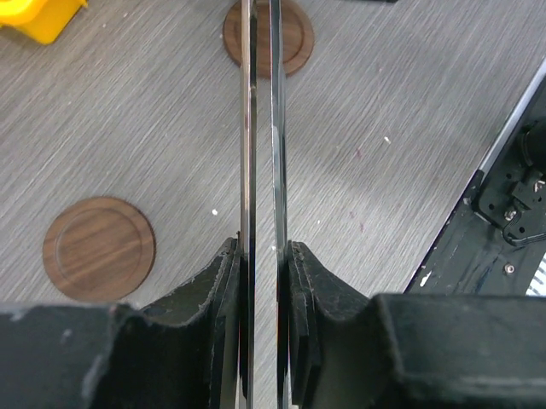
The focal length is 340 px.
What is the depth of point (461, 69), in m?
0.361
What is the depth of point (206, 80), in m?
0.317
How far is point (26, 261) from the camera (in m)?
0.275
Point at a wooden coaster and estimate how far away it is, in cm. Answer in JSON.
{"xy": [99, 244], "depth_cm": 28.0}
